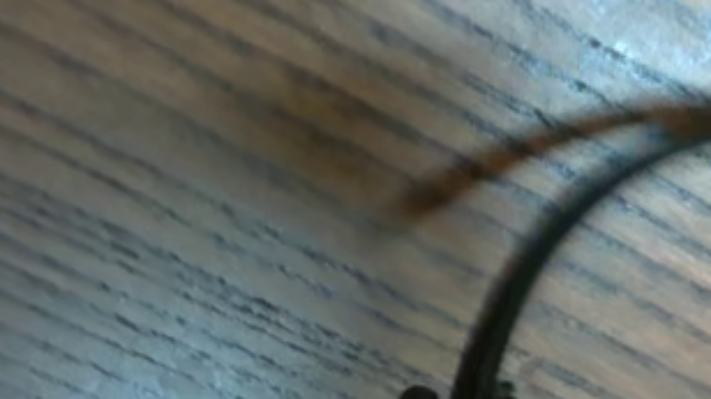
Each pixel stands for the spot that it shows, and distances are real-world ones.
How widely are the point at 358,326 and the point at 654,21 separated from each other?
0.212 ft

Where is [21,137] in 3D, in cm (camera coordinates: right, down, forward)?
(-4.6, -0.9, 11.2)

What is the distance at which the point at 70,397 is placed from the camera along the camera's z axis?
12.6cm

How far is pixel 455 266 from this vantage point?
11.7 centimetres

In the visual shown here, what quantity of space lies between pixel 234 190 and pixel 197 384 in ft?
0.109

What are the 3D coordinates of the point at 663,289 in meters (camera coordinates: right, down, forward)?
(0.050, 0.015, 0.117)

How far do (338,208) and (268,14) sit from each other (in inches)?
1.17

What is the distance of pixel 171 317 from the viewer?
0.121 metres

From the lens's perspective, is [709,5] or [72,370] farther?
[72,370]

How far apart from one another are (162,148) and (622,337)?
0.255 ft

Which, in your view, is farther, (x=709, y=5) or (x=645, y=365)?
(x=645, y=365)

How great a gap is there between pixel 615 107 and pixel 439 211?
31 mm

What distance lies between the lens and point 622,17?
0.102 meters

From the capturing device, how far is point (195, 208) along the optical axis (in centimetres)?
11.5

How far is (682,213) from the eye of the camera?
0.112m

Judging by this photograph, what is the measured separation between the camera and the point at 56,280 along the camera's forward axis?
11.9 centimetres

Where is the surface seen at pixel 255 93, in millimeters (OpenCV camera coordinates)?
(-14, -15, 108)

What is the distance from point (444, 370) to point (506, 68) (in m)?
0.050

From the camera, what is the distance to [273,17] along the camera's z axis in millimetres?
105

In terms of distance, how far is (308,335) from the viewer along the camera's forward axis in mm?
121
